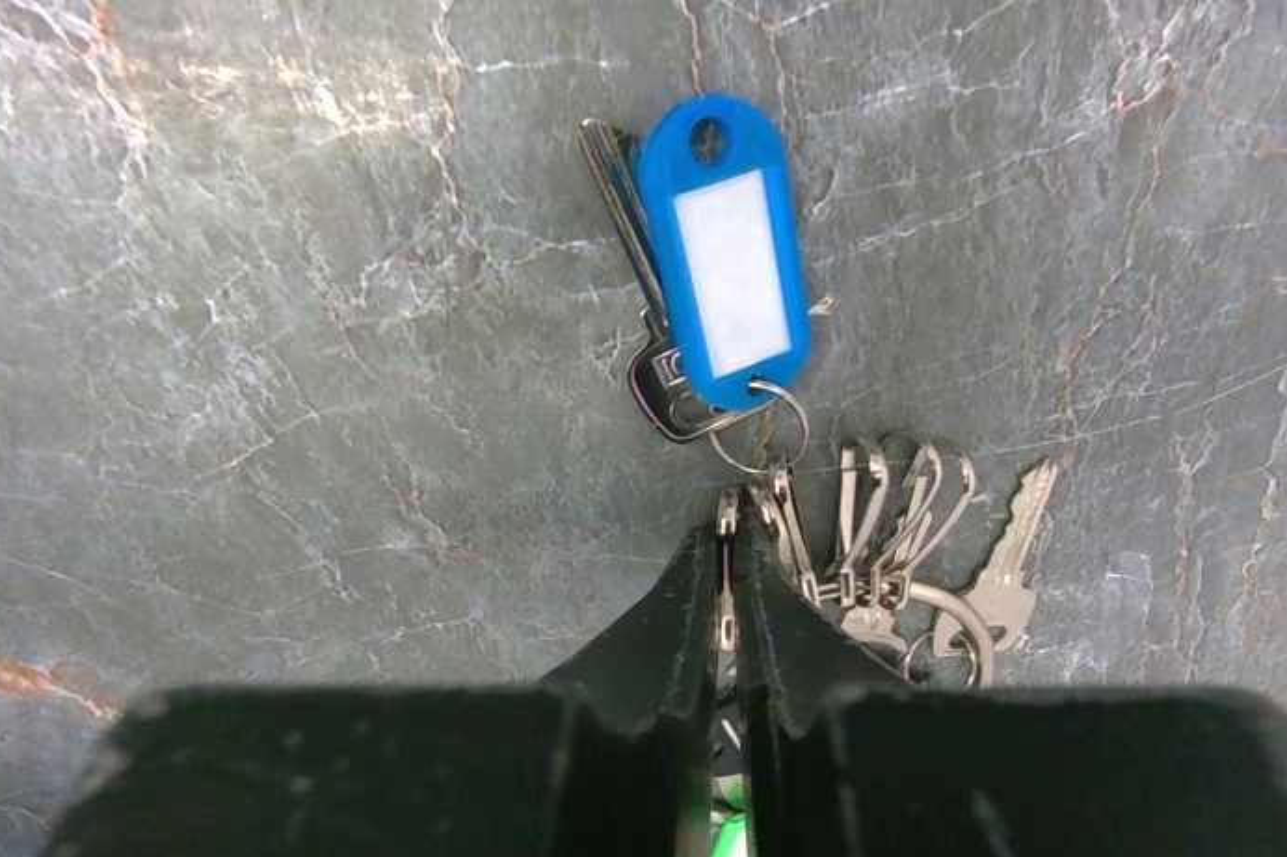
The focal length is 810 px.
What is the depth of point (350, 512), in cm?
13.3
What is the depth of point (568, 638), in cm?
15.8
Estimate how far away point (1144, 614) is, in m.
0.196
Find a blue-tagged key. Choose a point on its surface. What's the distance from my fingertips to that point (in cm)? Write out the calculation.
Where the fingertips would meet: at (723, 539), depth: about 15.0 cm
Blue-tagged key: at (711, 162), depth: about 11.2 cm
Forward = object depth - fingertip depth = 11.2 - 15.0 = -3.8 cm
Right of the fingertips: about -0.1 cm
Down from the fingertips: about -5.7 cm
Total distance = sqrt(forward^2 + right^2 + down^2) = sqrt((-3.8)^2 + (-0.1)^2 + (-5.7)^2) = 6.9 cm
